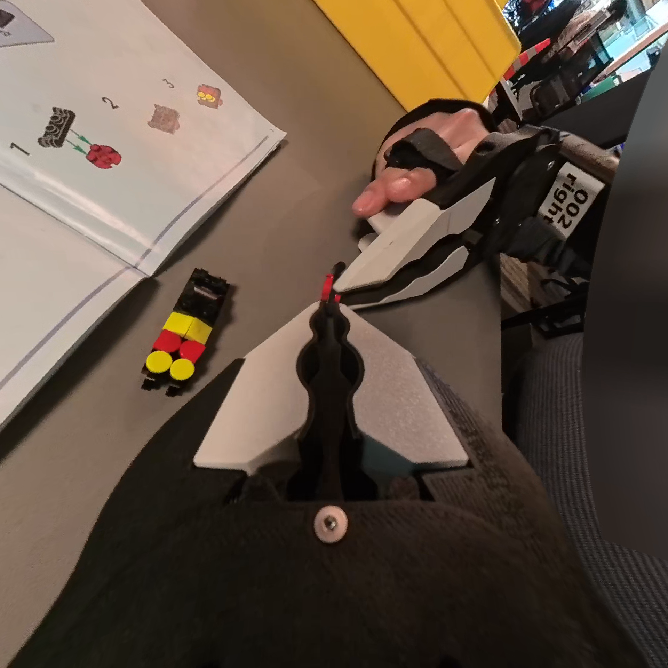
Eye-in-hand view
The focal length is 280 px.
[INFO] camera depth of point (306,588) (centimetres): 4
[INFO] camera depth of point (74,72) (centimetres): 12
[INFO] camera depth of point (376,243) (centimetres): 14
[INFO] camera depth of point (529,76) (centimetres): 359
